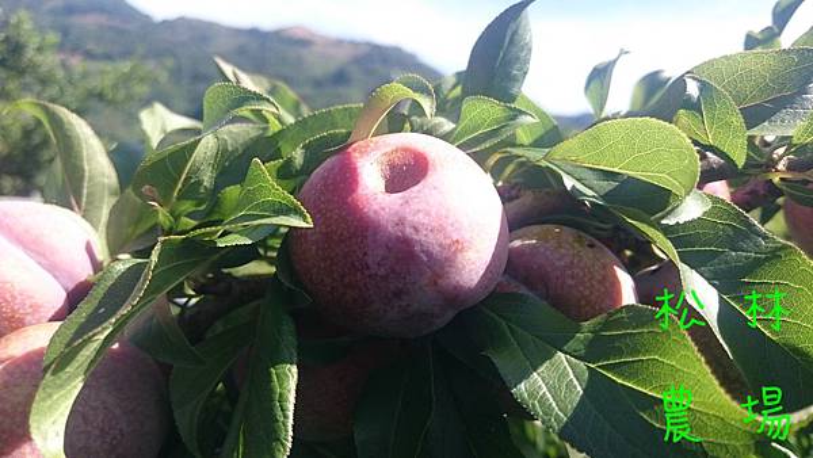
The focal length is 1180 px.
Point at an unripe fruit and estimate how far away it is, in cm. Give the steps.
Position in the image: (399, 236)
Edge pixels: (298, 271), (499, 201)
Span in pixels = √((499 - 298)² + (271 - 201)²) = 213 px
True span ≈ 5.4 cm
Distance = focal length · true span / span in pixels = 1180 · 5.4 / 213 = 29.9 cm
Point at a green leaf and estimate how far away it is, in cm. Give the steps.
Position in the image: (632, 160)
Edge pixels: (550, 151), (698, 170)
Span in pixels = √((698 - 550)² + (170 - 151)²) = 149 px
True span ≈ 3.9 cm
Distance = focal length · true span / span in pixels = 1180 · 3.9 / 149 = 30.9 cm
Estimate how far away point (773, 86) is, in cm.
34.8
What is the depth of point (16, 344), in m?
0.325
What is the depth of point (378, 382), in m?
0.320
